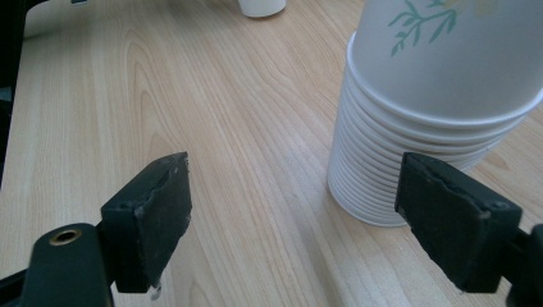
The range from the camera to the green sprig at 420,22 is 7.8 centimeters.
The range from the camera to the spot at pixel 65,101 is 27.2 centimeters.
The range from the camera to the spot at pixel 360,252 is 17.0 centimeters.
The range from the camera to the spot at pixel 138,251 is 6.4 centimeters.
